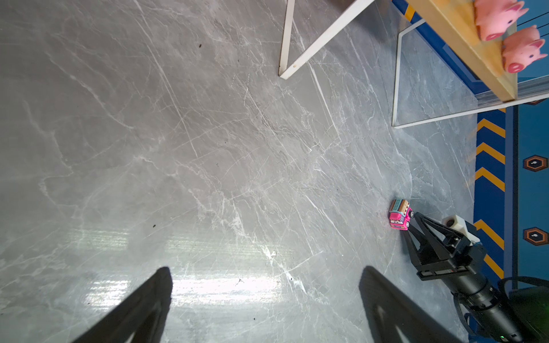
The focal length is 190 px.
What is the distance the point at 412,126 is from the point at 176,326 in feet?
1.825

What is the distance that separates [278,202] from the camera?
0.887 ft

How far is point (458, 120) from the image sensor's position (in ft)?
1.870

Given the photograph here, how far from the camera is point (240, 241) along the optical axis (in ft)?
0.799

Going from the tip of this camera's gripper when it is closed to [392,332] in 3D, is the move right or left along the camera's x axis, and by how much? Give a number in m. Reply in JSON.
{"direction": "right", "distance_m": 0.051}

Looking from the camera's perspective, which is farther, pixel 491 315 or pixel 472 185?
pixel 472 185

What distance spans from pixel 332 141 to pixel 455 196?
0.492 m

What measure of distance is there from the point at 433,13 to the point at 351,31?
22.3 cm

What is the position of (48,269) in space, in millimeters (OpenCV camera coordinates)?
(-187, 81, 164)

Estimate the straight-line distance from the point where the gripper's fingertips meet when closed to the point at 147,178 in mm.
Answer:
167

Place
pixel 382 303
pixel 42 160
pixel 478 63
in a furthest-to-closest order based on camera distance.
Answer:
1. pixel 478 63
2. pixel 42 160
3. pixel 382 303

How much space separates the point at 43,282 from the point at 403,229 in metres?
0.523

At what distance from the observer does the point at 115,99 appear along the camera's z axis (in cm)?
18.8

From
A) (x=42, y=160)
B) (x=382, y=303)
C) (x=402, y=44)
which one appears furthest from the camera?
(x=402, y=44)

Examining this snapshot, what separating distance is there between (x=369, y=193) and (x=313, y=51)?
26.5 cm

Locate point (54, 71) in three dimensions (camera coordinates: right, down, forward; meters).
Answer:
(-0.188, -0.079, 0.169)

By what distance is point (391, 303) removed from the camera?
7.3cm

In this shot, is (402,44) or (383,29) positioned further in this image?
(402,44)

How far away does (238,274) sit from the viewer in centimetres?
24.1

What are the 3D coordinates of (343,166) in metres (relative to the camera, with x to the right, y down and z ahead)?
(0.131, -0.002, 0.334)

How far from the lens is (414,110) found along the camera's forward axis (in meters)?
0.452

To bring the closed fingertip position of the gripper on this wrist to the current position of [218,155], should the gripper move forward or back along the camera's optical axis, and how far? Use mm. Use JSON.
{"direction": "forward", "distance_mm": 139}

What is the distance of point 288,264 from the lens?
0.275 metres

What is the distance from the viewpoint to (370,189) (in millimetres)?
366

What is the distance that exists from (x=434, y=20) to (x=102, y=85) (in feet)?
1.019

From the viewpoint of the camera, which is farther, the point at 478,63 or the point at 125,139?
the point at 478,63

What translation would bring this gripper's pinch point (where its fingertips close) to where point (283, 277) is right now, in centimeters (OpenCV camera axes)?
(2.3, 9.3, 17.6)
